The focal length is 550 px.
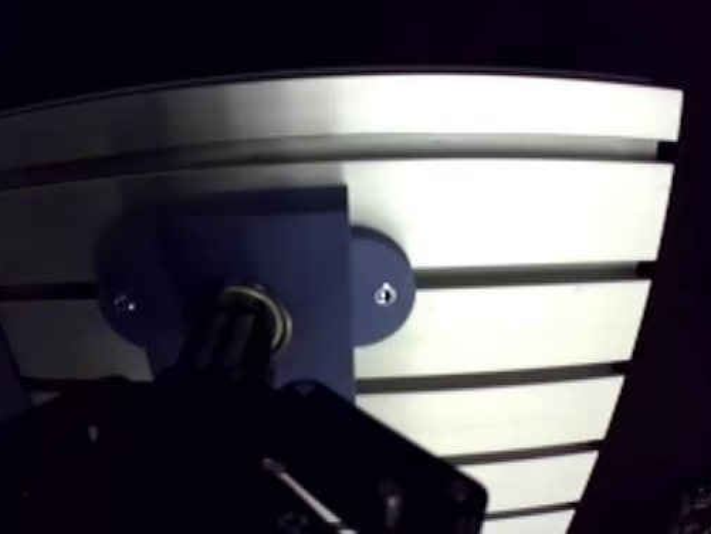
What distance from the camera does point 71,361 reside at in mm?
214

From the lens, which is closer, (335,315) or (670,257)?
(335,315)

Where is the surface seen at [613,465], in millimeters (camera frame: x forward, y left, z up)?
(1642, -902, -676)

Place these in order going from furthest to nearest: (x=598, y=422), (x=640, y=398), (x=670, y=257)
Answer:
1. (x=640, y=398)
2. (x=670, y=257)
3. (x=598, y=422)

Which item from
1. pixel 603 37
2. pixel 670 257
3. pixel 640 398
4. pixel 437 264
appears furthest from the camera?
pixel 640 398

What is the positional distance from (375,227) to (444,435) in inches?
4.21

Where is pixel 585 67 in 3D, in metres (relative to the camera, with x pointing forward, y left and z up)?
(0.166, -0.079, 0.069)

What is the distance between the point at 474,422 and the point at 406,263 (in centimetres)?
9.2

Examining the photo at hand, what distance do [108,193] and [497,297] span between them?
150 millimetres

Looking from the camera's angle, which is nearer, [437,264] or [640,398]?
[437,264]

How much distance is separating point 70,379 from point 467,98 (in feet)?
0.679

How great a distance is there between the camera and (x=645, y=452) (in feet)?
5.338

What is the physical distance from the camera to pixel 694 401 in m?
1.529

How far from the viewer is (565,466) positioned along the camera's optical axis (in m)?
0.253

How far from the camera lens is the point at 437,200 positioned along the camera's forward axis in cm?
18.6

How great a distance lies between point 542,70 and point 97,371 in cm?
21.5

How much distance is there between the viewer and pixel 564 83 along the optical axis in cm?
16.6

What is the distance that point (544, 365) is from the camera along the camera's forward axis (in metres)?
0.220

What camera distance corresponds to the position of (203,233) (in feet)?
0.549

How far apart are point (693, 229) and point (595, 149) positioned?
1.333 metres

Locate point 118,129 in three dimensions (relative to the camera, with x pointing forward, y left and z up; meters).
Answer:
(0.170, 0.081, 0.048)

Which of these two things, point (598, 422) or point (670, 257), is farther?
point (670, 257)

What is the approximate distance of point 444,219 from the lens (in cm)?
18.9
